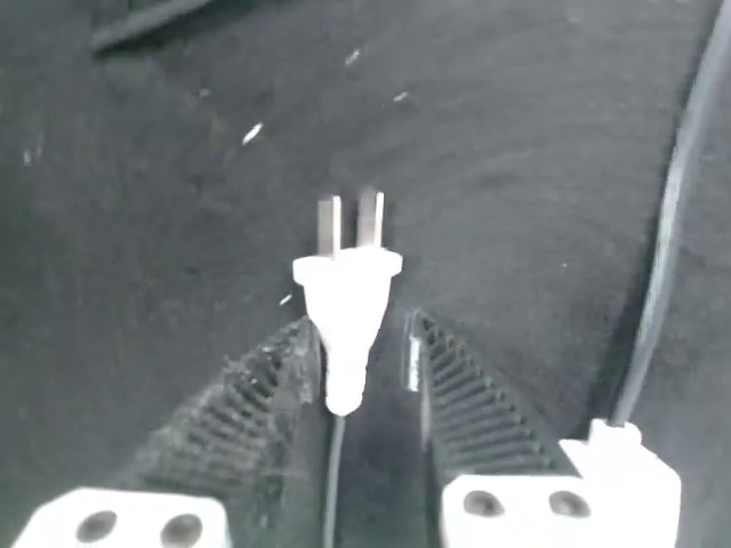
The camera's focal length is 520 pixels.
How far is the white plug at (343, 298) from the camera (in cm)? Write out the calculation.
True size ≈ 1.9 cm
Edge pixels: (303, 287), (384, 311)
Apparent size = √((384 - 303)² + (311 - 287)²) = 84 px
Distance from the camera = focal length · true size / apparent size = 520 · 1.9 / 84 = 11.8 cm
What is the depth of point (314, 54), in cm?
11.6
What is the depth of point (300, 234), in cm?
12.3
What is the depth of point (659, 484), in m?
0.123
